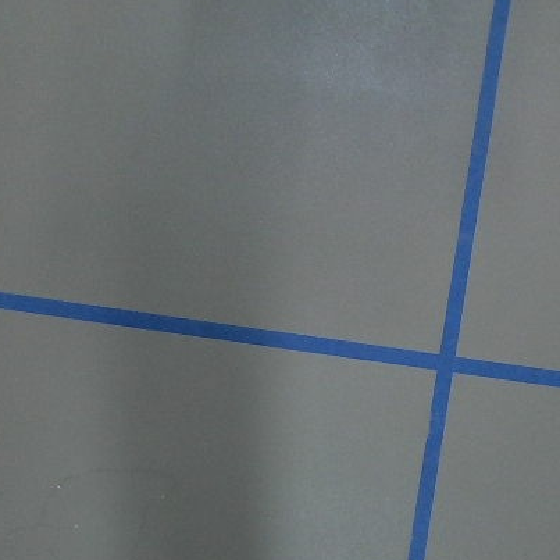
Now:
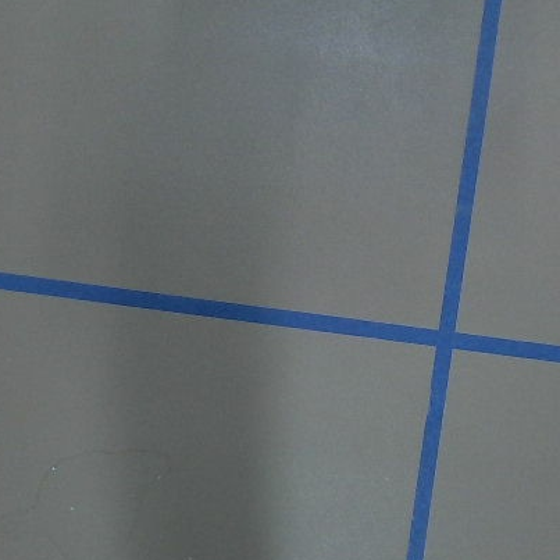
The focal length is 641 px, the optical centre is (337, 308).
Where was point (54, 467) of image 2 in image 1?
[60, 485]
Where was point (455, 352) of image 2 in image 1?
[455, 376]
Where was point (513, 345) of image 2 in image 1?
[512, 370]
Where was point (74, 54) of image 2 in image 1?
[85, 80]
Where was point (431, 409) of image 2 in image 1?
[431, 431]
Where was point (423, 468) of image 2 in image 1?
[422, 490]
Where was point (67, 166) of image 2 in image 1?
[76, 189]
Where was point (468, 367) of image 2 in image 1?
[468, 390]
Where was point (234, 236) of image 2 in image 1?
[240, 260]
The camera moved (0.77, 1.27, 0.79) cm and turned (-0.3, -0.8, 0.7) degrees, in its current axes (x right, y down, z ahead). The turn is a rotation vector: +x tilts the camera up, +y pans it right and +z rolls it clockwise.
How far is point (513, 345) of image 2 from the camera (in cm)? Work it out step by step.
In image 1: (512, 370)
Lens distortion: small
With the camera's turn undone = (512, 370) rotated by (0.3, 0.8, -0.7) degrees = (522, 365)
Shift in y = 365 − 345 = 20 px
Pixels from centre = 365 − 308 = 57 px
Depth = (focal length × move down − pixels from centre × move ahead) / shift = (641 × 1.27 − 57 × 0.79) / 20 = (814.07 − 45.03) / 20 = 769.04 / 20 = 38.5 cm
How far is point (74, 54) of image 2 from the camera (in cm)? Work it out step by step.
In image 1: (85, 80)
Lens distortion: small
With the camera's turn undone = (85, 80) rotated by (0.3, 0.8, -0.7) degrees = (92, 80)
Shift in y = 80 − 54 = 26 px
Pixels from centre = 80 − 308 = -228 px
Depth = (focal length × move down − pixels from centre × move ahead) / shift = (641 × 1.27 − (-228) × 0.79) / 26 = (814.07 − (-180.12)) / 26 = 994.19 / 26 = 38.2 cm
